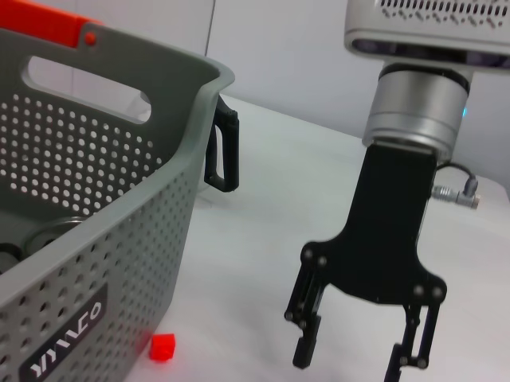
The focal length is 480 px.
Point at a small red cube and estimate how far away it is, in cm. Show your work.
Position in the image: (162, 347)
Endpoints: (162, 333), (162, 362)
Size in pixels = 362 - 333 = 29 px
Physical size ≈ 2.0 cm
Depth = focal length × physical size / size in pixels = 480 × 2.0 / 29 = 33.1 cm
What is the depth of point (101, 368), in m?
0.265
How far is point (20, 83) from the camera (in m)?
0.386
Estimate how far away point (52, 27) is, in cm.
36.3
